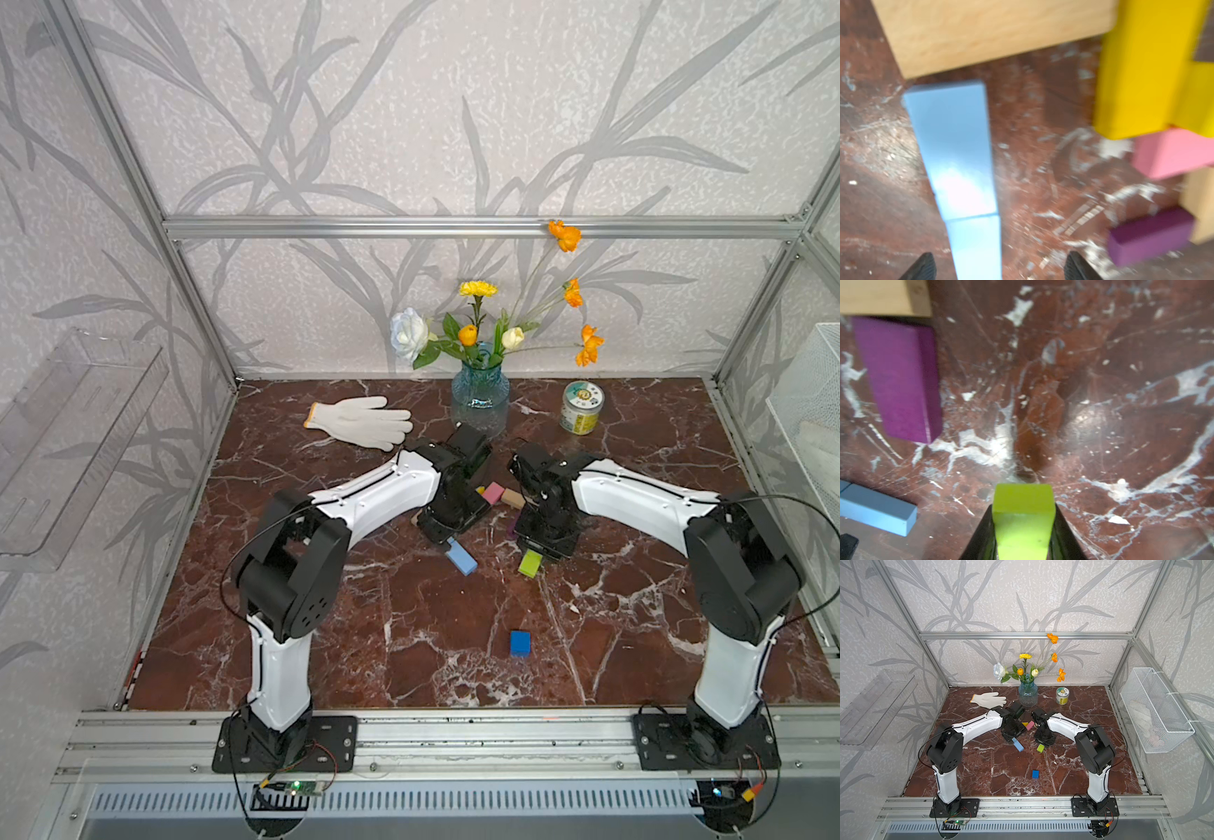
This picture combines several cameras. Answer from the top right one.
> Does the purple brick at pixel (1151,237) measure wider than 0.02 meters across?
yes
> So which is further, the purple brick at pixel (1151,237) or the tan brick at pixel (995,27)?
the purple brick
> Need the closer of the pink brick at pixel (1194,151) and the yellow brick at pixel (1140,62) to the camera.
the yellow brick
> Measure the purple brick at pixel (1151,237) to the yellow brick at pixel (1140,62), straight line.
around 12.3 centimeters
